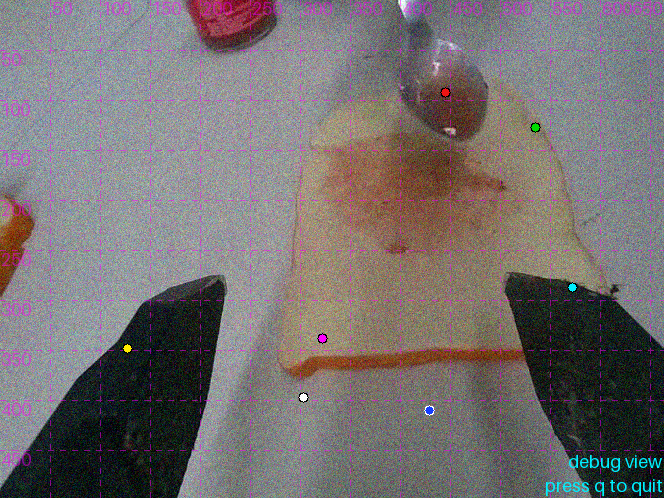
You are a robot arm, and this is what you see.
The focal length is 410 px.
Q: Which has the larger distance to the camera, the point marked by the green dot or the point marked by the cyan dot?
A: The point marked by the green dot.
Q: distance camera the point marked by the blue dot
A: 130 mm.
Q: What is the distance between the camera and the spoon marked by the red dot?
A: 137 mm.
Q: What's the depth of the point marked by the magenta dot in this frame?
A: 143 mm.
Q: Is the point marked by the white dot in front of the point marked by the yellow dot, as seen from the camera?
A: No.
